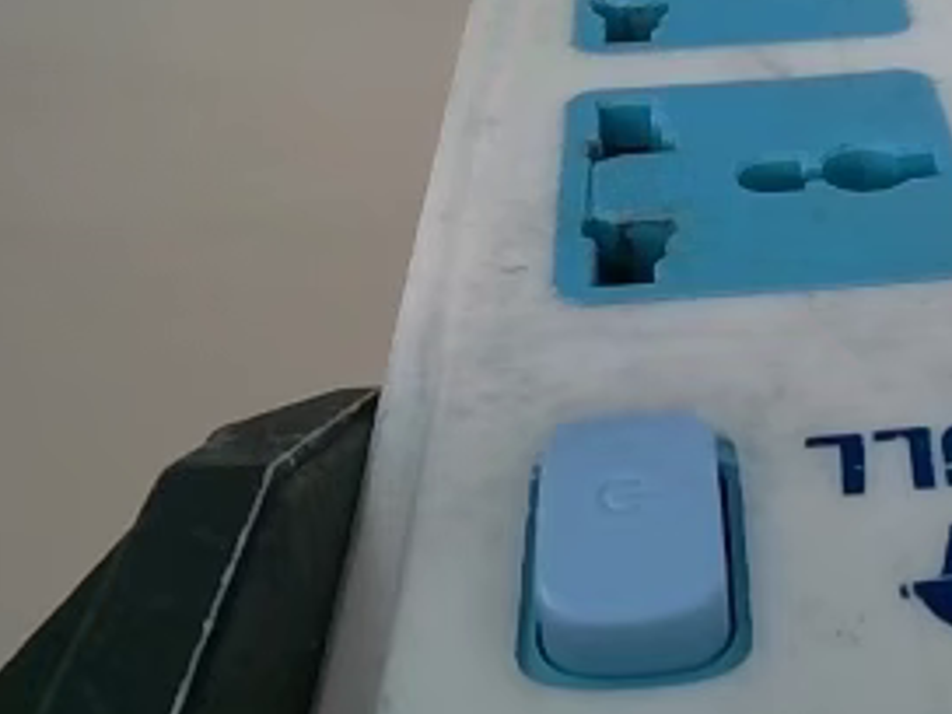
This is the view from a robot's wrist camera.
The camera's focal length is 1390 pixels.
how wide would u say the switch is
Report lengths in cm. Format: JSON
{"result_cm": 1.0}

Along its longest axis, how long is the switch, in cm? Format: JSON
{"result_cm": 1.5}

depth of the power strip
Report lengths in cm. Format: JSON
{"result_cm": 7.4}

